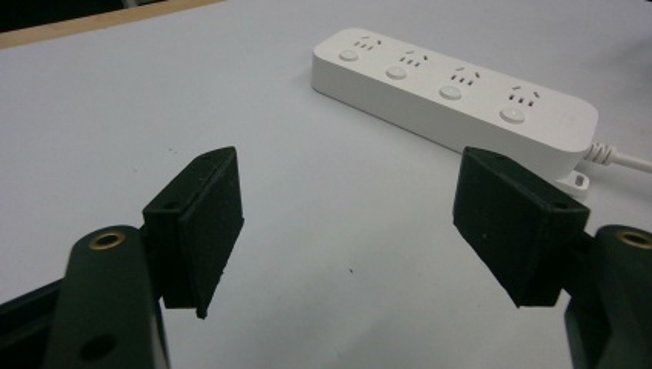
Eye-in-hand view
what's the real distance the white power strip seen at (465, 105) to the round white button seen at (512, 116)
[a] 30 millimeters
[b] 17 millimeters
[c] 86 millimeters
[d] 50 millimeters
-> [a]
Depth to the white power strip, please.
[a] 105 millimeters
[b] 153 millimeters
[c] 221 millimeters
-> [c]
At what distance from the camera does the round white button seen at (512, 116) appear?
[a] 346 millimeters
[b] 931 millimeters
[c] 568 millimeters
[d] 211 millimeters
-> [d]
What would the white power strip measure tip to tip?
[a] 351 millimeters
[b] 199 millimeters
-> [b]
